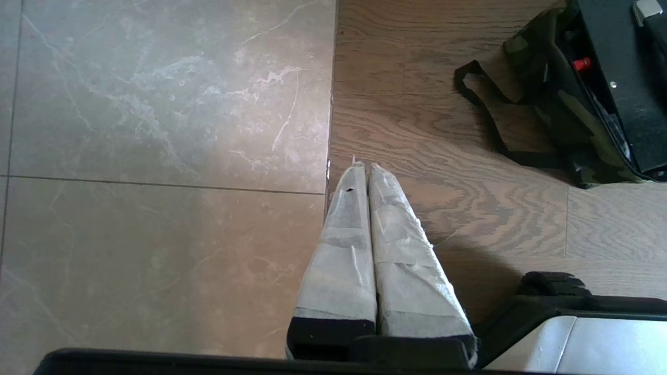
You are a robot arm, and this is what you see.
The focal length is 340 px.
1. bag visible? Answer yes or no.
yes
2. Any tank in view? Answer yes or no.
no
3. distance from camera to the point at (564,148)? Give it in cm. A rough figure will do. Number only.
54
